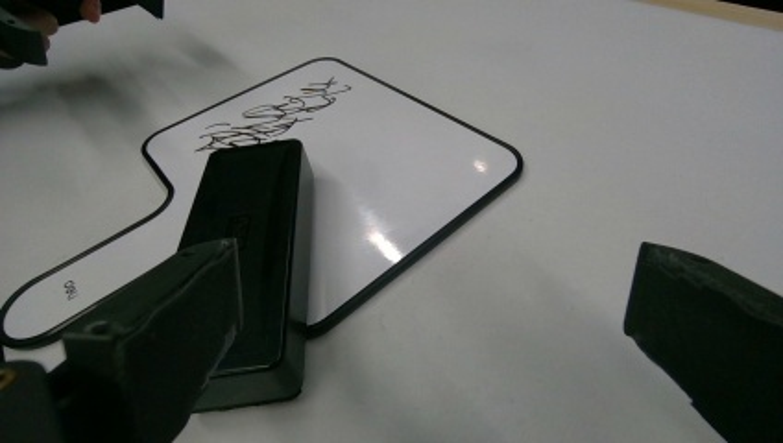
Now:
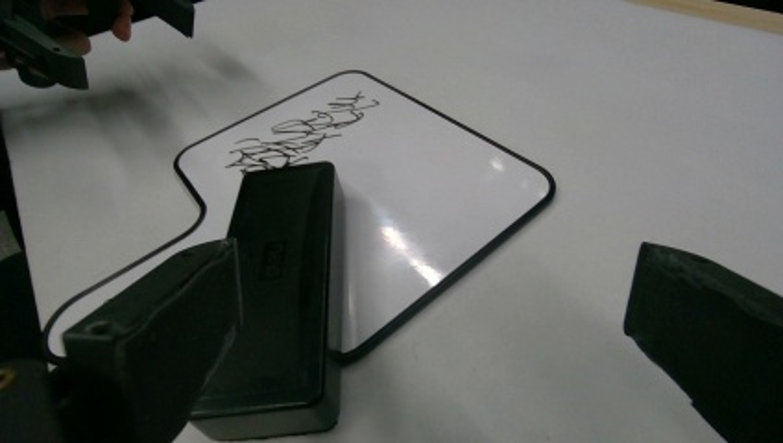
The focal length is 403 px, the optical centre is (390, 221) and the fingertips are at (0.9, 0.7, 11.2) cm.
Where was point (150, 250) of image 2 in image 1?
[116, 231]
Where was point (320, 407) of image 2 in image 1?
[280, 370]
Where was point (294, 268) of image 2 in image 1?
[257, 240]
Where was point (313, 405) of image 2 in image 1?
[273, 368]
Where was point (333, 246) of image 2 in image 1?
[298, 219]
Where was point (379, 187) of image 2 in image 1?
[349, 167]
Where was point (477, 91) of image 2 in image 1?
[449, 76]
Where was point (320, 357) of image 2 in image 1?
[281, 323]
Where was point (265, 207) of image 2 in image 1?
[229, 183]
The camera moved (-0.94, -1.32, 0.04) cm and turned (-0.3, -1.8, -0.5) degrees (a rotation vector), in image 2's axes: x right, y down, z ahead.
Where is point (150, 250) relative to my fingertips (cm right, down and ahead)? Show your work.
Match in image 1: (116, 231)
Lens distortion: small
With the camera's turn undone = (116, 231) rotated by (0.3, 1.8, 0.5) degrees = (134, 226)
Shift in y = 226 − 250 = -24 px
Pixels from centre = 226 − 221 = 5 px
Depth = (focal length × move down − pixels from centre × move ahead) ÷ shift = (403 × (-1.32) − 5 × 0.04) ÷ (-24) = (-531.96 − 0.2) ÷ (-24) = -532.16 ÷ (-24) = 22.2 cm
Right of the camera ≈ -13.4 cm
Down from the camera ≈ 1.6 cm
Offset = (right, down, depth) − fingertips = (-13.4, 1.6, 22.2) − (0.9, 0.7, 11.2) = (-14.3, 0.9, 11.0) cm
Between the fingers? no
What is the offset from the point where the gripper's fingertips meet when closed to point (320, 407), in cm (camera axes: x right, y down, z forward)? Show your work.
Match in image 1: (280, 370)
Lens distortion: small
With the camera's turn undone = (280, 370) rotated by (0.3, 1.8, 0.5) degrees = (292, 366)
Shift in y = 366 − 407 = -41 px
Pixels from centre = 366 − 221 = 145 px
Depth = (focal length × move down − pixels from centre × move ahead) ÷ shift = (403 × (-1.32) − 145 × 0.04) ÷ (-41) = (-531.96 − 5.8) ÷ (-41) = -537.76 ÷ (-41) = 13.1 cm
Right of the camera = (x − centre x) × depth ÷ focal length = (320 − 390) × 13.1 ÷ 403 = -2.3 cm
Down from the camera = (y − centre y) × depth ÷ focal length = (407 − 221) × 13.1 ÷ 403 = 6.0 cm
Offset = (right, down, depth) − fingertips = (-2.3, 6.0, 13.1) − (0.9, 0.7, 11.2) = (-3.2, 5.3, 1.9) cm
Between the fingers? no
